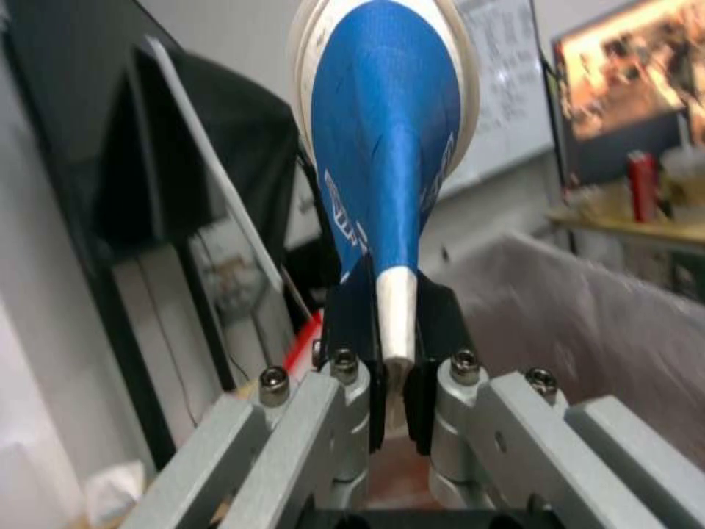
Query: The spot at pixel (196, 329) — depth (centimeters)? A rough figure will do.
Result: Approx. 129 centimeters.
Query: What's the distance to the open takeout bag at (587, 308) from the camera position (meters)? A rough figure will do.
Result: Approx. 0.27 meters.
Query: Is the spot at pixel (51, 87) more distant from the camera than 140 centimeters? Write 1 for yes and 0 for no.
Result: 0
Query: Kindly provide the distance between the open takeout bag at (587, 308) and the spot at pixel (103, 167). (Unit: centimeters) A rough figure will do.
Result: Approx. 93 centimeters.
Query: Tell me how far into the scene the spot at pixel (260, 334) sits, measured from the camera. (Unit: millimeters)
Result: Approx. 1824 millimeters.
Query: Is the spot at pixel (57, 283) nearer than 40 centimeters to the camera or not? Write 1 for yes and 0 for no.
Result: 0
